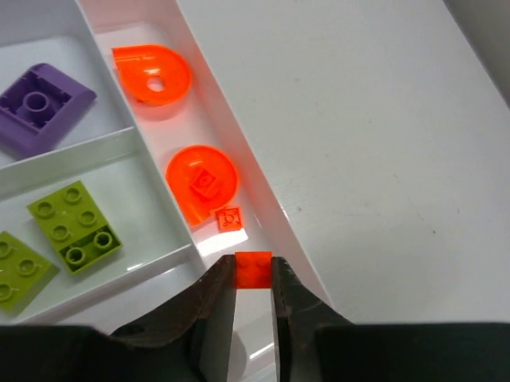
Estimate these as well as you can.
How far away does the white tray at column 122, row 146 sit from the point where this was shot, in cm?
It's 22.5 centimeters away.
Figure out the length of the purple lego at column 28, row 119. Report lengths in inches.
Around 2.4 inches, longest side.
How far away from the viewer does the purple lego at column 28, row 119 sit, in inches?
That's 8.4 inches.
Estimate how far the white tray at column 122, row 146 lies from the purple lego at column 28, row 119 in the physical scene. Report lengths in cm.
Just about 5.5 centimeters.
